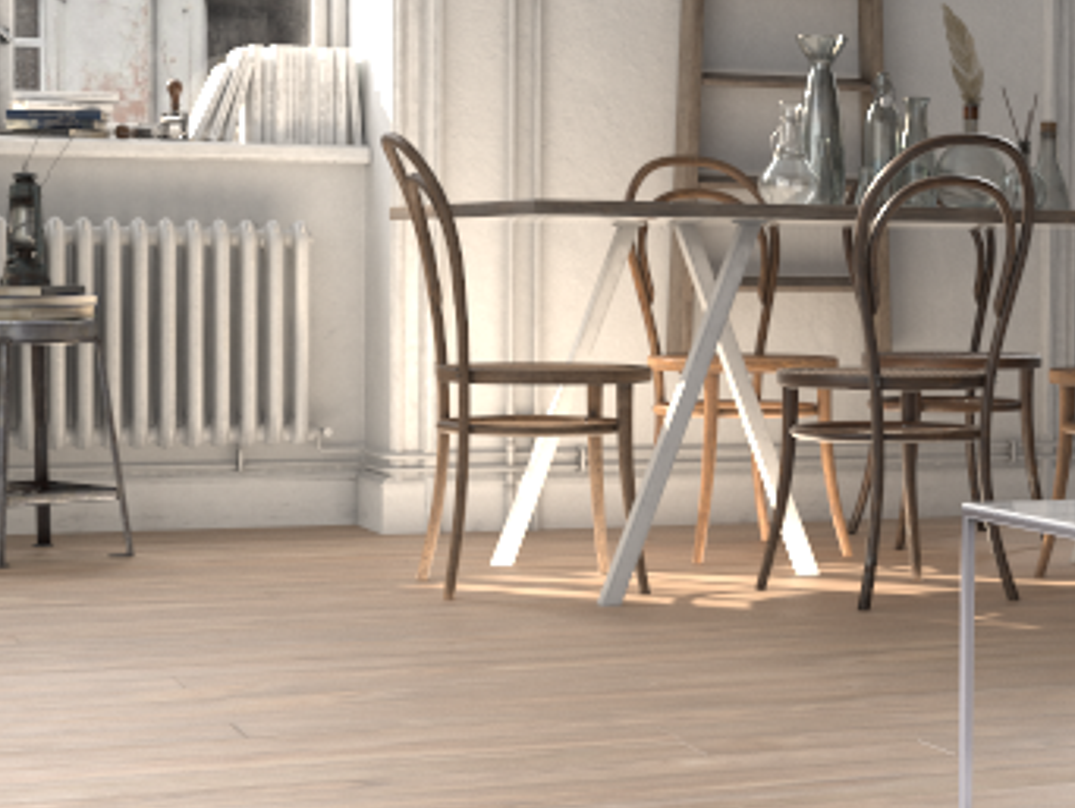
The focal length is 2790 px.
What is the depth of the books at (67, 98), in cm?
672.7
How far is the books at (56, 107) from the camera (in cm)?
670.2
